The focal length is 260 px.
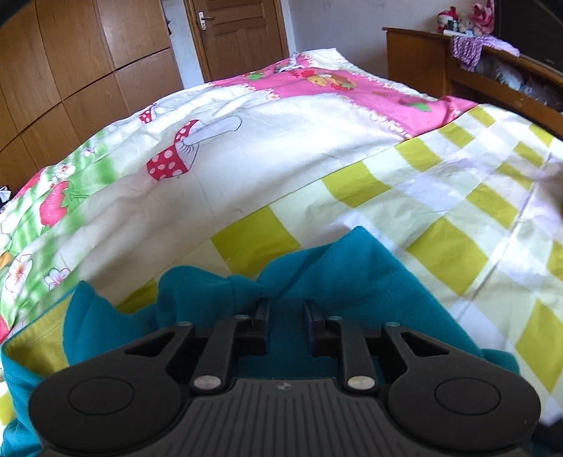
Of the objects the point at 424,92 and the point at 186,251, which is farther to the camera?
the point at 424,92

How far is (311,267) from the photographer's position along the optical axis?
155mm

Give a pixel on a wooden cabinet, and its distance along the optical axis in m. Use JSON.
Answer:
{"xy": [422, 59], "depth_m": 0.791}

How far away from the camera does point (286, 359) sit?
129 millimetres

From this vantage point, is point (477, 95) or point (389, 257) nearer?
point (389, 257)

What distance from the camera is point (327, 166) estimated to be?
244mm

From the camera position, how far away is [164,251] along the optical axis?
20.2 centimetres

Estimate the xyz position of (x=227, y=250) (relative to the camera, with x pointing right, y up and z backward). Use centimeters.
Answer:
(-4.2, -0.5, -19.6)

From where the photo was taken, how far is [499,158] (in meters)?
0.263

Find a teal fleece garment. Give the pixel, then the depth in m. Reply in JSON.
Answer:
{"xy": [352, 277], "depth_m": 0.148}

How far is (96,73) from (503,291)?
2000 millimetres

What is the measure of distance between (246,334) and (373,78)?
75.5cm

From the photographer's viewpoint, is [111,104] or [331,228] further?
[111,104]

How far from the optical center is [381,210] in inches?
8.17

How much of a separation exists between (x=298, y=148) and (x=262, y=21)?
2.527 m

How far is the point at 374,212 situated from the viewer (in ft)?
0.676

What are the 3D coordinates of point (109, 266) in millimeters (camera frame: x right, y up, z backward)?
(-158, -20, -201)

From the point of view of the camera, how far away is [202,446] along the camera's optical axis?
3.8cm

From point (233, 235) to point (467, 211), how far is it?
21.0cm
